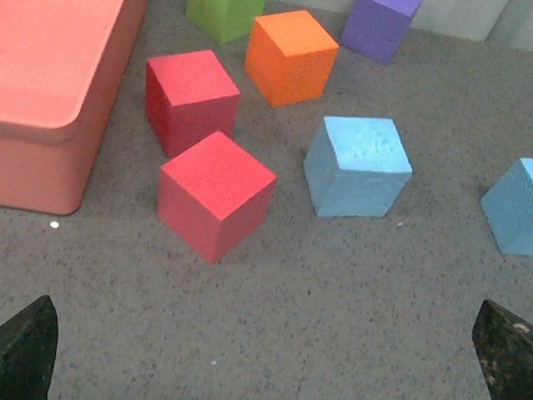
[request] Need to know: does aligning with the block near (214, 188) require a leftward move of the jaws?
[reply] yes
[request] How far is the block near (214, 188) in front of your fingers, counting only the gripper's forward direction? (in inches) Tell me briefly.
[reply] Roughly 9.0 inches ahead of the tips.
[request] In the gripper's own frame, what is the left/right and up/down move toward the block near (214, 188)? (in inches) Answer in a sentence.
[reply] Move the gripper 0.4 inches left and 3.2 inches down.
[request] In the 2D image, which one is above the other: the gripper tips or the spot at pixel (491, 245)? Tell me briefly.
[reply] The spot at pixel (491, 245) appears above the gripper tips in the 2D image.
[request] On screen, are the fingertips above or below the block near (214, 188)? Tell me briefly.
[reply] The fingertips appear below the block near (214, 188) in the picture.
